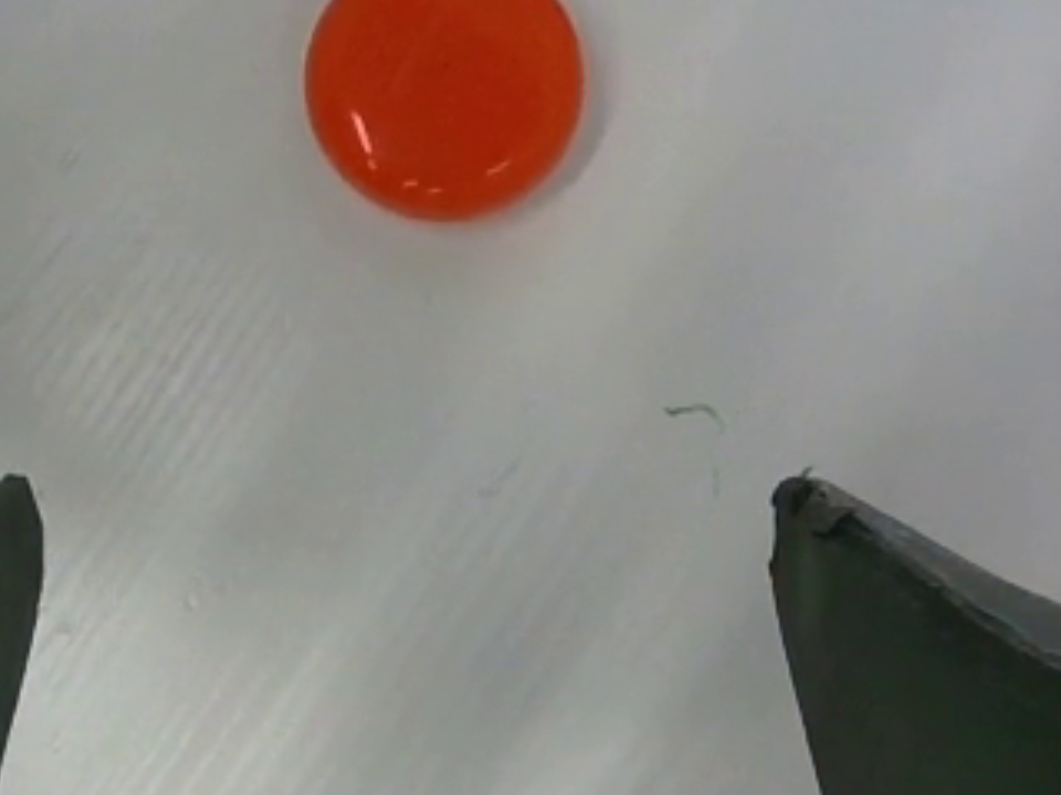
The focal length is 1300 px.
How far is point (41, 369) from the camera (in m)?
0.238
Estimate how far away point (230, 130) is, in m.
0.241
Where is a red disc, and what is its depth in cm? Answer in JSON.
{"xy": [442, 57], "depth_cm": 22.0}
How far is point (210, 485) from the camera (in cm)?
23.6
